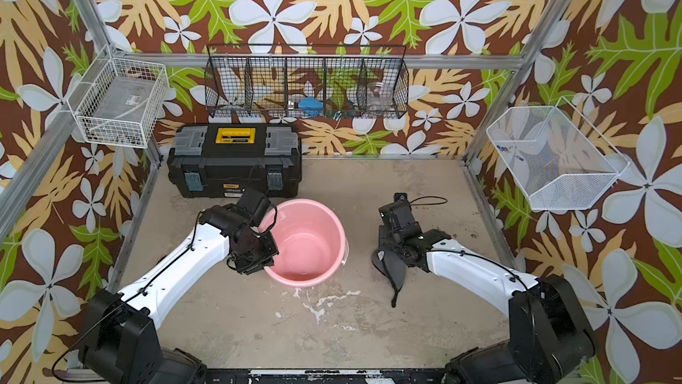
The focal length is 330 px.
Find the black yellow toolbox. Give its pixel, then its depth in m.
(208, 160), 0.983 m
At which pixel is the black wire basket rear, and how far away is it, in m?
(286, 79), 0.988 m
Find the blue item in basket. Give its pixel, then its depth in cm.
(311, 106), 96.2 cm
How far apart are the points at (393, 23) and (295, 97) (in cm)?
33.8
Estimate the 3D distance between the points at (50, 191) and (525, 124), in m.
1.267
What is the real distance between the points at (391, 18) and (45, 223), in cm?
97.5
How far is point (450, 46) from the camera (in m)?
0.936
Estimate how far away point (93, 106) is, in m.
0.835
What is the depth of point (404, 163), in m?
1.225
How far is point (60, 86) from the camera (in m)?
0.758
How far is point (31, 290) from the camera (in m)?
0.671
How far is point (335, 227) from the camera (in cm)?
80.1
